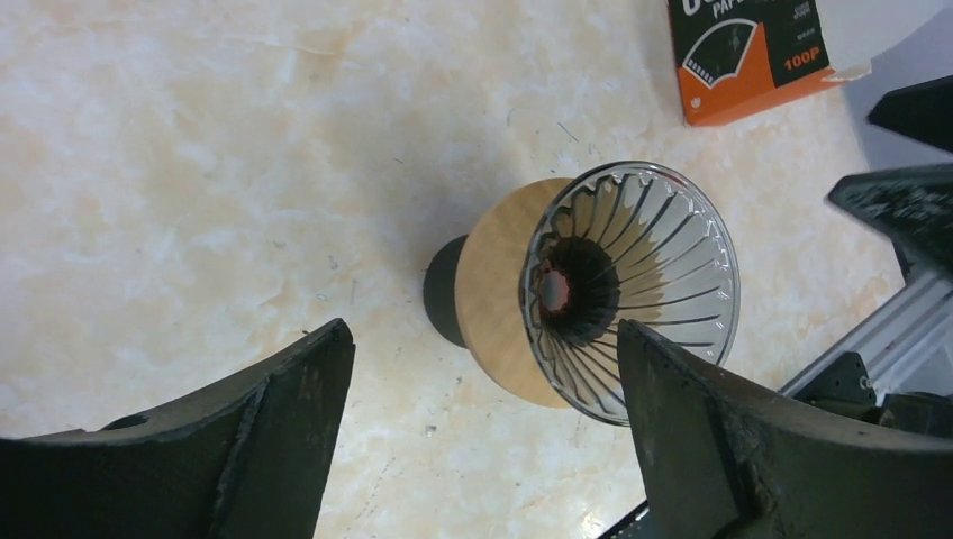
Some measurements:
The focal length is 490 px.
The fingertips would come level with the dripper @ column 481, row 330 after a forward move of 5 centimetres.
